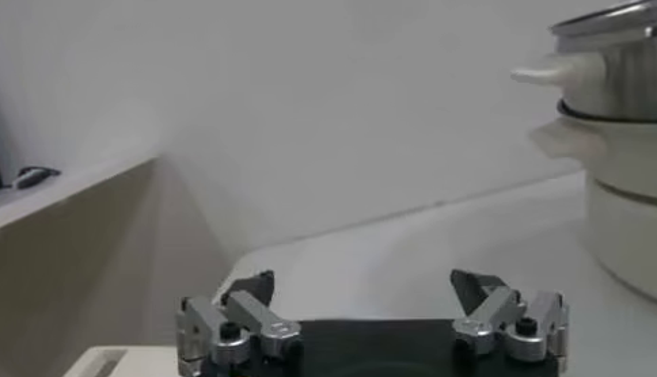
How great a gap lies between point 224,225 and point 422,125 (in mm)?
366

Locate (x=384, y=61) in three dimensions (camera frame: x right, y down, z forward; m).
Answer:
(0.083, -0.187, 0.648)

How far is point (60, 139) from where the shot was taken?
756 millimetres

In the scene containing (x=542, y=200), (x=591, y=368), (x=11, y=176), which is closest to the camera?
(x=591, y=368)

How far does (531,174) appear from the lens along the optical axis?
66.5 cm

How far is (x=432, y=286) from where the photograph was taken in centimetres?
48.1

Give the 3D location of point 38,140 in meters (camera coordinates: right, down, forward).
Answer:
(-0.492, -0.082, 0.763)

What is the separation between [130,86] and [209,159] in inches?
6.67

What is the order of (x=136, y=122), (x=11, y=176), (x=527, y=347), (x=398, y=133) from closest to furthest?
(x=527, y=347) → (x=398, y=133) → (x=136, y=122) → (x=11, y=176)

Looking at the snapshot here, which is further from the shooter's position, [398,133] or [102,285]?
[102,285]

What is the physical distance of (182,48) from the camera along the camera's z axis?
68.5 centimetres

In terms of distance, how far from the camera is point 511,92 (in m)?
0.636

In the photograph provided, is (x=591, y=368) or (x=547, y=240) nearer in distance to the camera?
(x=591, y=368)

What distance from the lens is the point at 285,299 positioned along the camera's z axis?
556 millimetres

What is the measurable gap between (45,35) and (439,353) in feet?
2.624

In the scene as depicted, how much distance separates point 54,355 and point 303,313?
2.172 ft

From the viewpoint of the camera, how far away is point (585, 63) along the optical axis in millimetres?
308

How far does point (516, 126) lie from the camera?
2.128 ft

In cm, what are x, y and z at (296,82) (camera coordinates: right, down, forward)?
(-4.8, -16.2, 67.5)

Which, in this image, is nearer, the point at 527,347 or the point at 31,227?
the point at 527,347

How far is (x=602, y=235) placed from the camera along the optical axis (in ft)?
1.241

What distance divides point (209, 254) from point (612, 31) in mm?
668

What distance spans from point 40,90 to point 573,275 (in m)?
0.815
